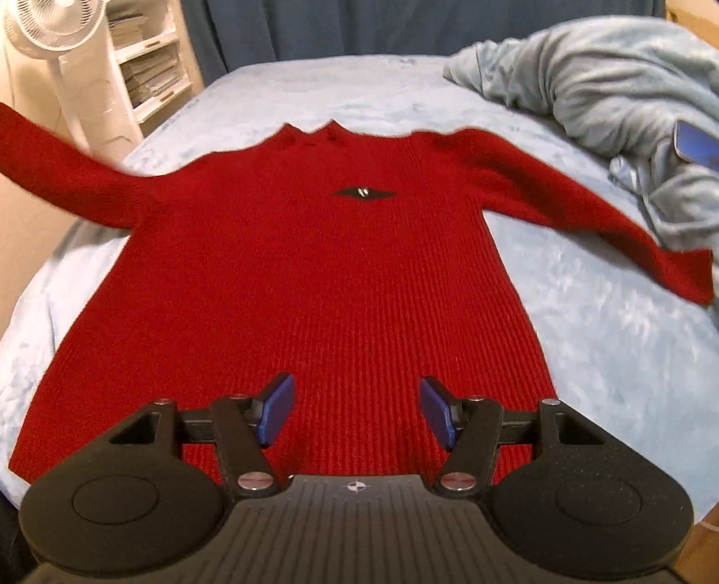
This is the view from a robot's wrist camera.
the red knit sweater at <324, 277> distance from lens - 32.2 cm.
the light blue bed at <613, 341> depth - 26.4 cm.
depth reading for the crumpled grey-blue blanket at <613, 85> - 39.2 cm.
